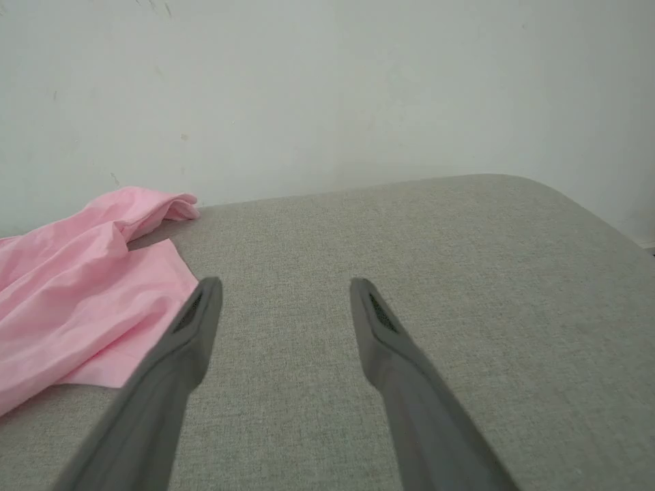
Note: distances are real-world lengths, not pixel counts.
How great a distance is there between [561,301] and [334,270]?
158 mm

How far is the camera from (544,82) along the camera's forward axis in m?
0.519

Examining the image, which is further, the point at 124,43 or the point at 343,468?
the point at 124,43

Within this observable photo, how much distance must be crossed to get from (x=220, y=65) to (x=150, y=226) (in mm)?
236

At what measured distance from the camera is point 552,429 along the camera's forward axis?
0.165m

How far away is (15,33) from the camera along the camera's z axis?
0.371 meters

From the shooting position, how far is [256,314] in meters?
0.230

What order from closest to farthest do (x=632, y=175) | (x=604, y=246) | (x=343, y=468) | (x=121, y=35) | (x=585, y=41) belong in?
(x=343, y=468) < (x=604, y=246) < (x=121, y=35) < (x=585, y=41) < (x=632, y=175)

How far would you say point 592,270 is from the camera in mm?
270

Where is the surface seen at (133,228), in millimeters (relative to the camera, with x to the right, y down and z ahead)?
(-188, -17, 310)

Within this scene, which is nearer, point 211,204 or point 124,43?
point 124,43

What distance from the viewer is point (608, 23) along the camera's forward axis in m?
0.491

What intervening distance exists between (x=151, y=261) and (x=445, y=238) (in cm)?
26.6

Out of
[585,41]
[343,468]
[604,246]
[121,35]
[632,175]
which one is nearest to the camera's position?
[343,468]

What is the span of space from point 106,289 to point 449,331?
0.855ft

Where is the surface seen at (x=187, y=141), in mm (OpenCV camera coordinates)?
(-199, -149, 473)

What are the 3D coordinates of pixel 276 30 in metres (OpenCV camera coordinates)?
(-0.063, -0.264, 0.427)

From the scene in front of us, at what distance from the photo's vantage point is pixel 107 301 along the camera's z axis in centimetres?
23.8

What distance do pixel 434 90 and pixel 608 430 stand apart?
45.1cm

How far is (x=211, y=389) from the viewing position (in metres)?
0.176

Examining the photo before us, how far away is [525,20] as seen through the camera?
0.473m

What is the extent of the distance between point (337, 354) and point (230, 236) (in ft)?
0.621

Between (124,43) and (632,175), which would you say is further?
(632,175)
